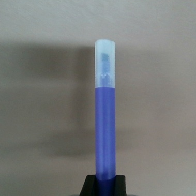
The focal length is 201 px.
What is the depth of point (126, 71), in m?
0.212
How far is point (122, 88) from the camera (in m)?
0.219
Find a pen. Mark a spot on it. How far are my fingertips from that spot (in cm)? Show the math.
Where the fingertips would meet: pixel (104, 187), depth ≈ 16.4 cm
Pen: pixel (104, 135), depth ≈ 14.5 cm
Forward = object depth − fingertip depth = 14.5 − 16.4 = -1.9 cm
Right of the fingertips ≈ 0.1 cm
Down from the fingertips ≈ -4.5 cm
Distance = √(forward² + right² + down²) = √((-1.9)² + 0.1² + (-4.5)²) = 4.9 cm
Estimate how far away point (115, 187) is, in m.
0.141
